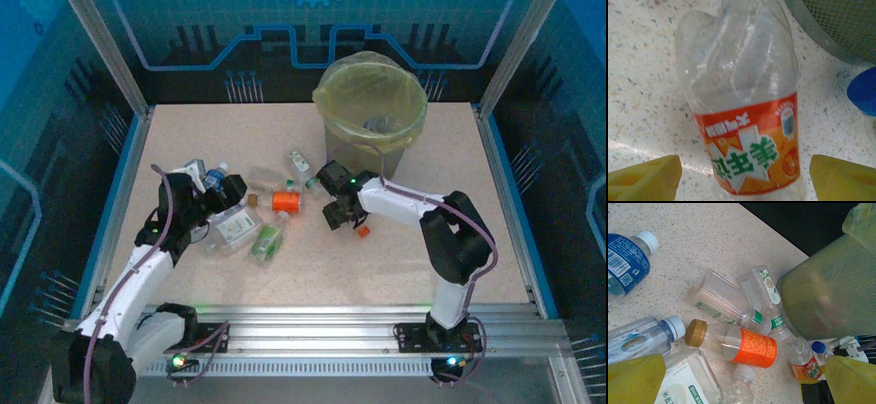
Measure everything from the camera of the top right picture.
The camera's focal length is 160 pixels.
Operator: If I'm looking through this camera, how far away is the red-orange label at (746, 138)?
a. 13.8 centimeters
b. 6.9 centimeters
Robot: b
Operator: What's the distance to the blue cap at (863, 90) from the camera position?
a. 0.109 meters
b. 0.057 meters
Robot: a
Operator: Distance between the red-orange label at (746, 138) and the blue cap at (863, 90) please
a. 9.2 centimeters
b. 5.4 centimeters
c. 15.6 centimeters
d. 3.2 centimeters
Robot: a
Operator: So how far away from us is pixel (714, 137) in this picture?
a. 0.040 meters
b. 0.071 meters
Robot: b
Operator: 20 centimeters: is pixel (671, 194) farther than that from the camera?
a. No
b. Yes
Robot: a
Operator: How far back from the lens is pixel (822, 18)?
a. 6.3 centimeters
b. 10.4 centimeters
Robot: b
